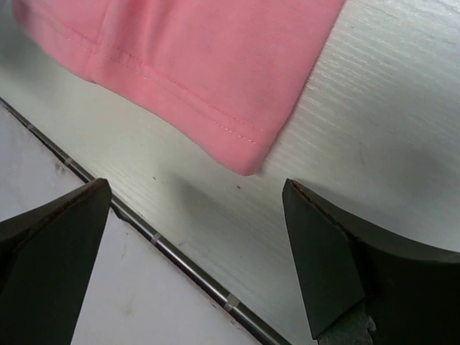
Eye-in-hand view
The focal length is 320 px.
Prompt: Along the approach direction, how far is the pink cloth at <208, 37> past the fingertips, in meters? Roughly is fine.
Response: 0.06

